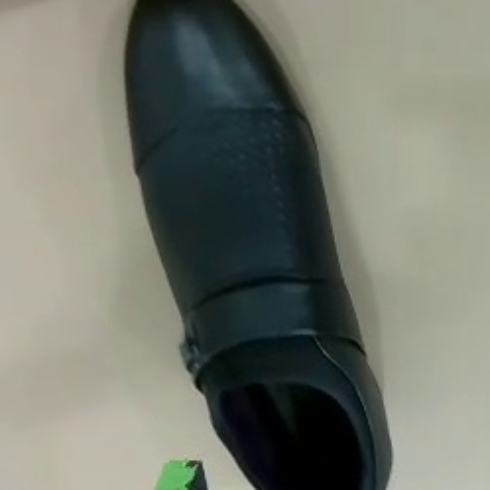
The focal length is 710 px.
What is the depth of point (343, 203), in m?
0.350
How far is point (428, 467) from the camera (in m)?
0.409
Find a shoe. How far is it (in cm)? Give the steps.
Position in the image: (227, 162)
Edges: (170, 284), (334, 242)
Apparent size = sqrt((334 - 170)**2 + (284 - 242)**2) = 169 px
True size ~ 7.5 cm
Depth = focal length * true size / apparent size = 710 * 7.5 / 169 = 31.5 cm
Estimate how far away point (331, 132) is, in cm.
33.8
